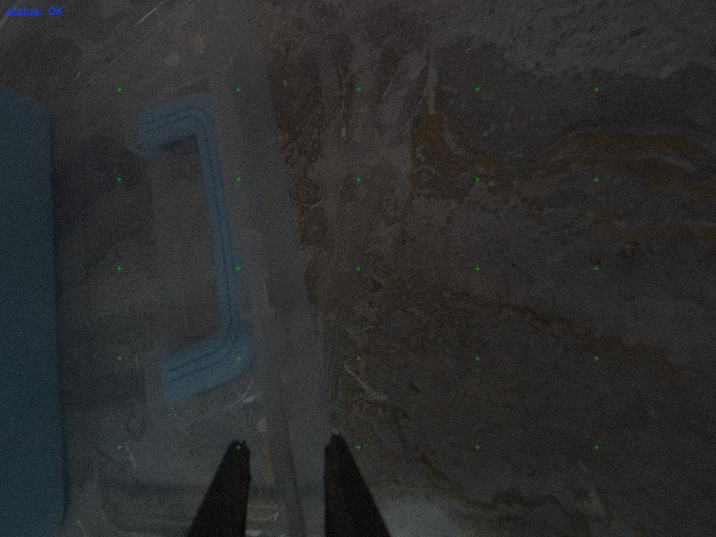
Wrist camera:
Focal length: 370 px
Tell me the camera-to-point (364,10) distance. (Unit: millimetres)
144
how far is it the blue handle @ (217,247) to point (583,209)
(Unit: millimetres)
130
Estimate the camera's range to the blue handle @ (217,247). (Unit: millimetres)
155
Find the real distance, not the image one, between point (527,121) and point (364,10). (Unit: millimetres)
74
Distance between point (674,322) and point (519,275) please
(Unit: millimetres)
34
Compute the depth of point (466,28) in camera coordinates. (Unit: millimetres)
132
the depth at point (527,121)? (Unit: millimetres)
125
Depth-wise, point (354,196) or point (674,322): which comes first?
point (674,322)
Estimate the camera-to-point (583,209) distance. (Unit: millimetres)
120
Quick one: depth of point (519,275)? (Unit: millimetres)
123
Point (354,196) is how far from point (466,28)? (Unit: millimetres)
64
